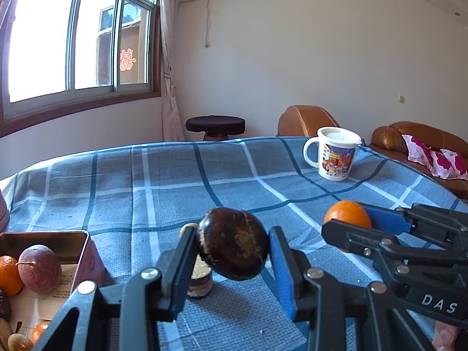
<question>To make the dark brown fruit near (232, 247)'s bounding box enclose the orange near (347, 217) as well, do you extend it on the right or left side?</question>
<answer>Right.</answer>
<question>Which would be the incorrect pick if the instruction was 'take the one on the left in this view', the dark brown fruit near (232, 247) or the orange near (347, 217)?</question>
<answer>The orange.</answer>
